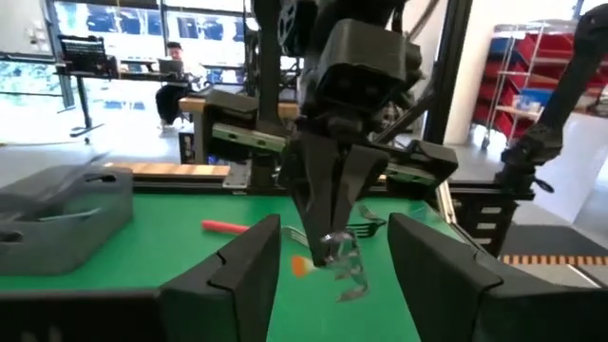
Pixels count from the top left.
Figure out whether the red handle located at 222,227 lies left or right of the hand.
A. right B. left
B.
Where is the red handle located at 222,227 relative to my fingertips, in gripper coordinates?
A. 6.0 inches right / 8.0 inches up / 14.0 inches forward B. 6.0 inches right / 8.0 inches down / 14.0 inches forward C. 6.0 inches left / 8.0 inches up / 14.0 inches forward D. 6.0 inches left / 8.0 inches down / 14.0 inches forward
D.
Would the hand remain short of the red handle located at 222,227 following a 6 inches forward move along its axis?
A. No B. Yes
B.
